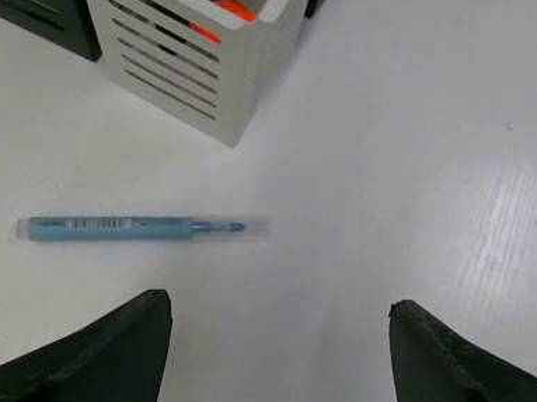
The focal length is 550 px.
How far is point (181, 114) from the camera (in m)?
0.279
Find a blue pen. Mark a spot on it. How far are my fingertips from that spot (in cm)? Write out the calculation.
Where the fingertips would meet: pixel (277, 310), depth ≈ 14.9 cm
Blue pen: pixel (52, 229), depth ≈ 25.7 cm
Forward = object depth - fingertip depth = 25.7 - 14.9 = 10.8 cm
Right of the fingertips ≈ -11.0 cm
Down from the fingertips ≈ -2.6 cm
Distance = √(forward² + right² + down²) = √(10.8² + (-11.0)² + (-2.6)²) = 15.6 cm
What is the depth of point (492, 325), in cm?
29.2
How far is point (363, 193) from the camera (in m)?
0.296
